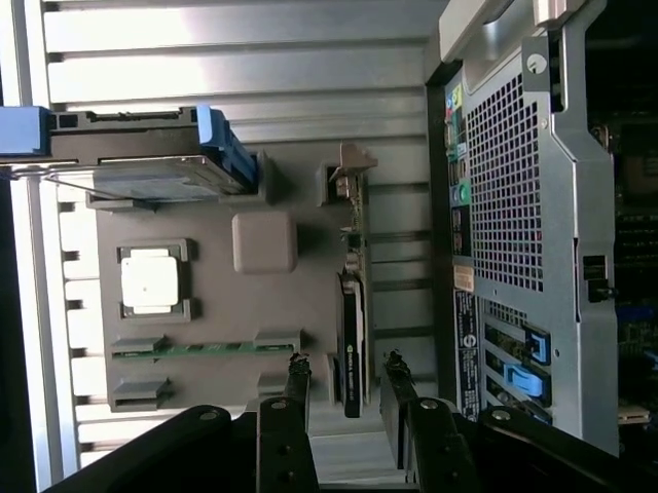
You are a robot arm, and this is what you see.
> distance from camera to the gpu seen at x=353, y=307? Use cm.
25.1 centimetres.
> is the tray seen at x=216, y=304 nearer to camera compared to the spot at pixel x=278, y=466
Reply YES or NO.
NO.
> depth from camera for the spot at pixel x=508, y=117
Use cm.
21.7 centimetres.
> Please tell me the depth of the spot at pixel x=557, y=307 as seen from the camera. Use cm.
18.1 centimetres.
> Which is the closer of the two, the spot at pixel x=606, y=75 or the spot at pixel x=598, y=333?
The spot at pixel x=598, y=333.
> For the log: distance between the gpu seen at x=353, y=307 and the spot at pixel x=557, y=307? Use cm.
11.3 centimetres.
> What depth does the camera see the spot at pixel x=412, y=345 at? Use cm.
33.5 centimetres.
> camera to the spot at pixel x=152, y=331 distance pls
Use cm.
32.2 centimetres.
